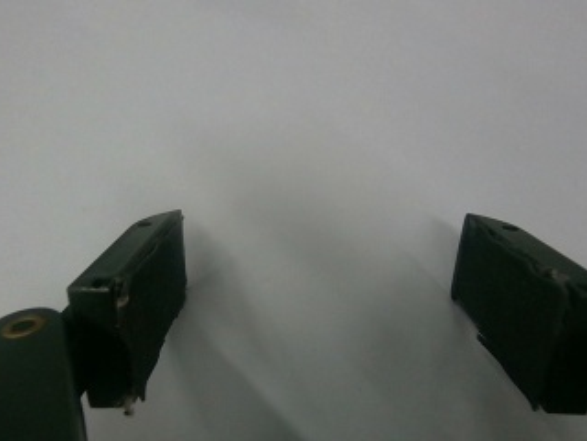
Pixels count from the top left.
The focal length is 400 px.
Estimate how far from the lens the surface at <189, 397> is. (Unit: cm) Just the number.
12
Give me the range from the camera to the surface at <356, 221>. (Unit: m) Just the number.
0.14
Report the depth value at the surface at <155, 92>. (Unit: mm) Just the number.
159
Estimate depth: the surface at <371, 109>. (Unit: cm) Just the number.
16
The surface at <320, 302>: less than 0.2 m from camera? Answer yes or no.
yes
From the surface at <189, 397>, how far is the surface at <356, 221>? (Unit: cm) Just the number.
8
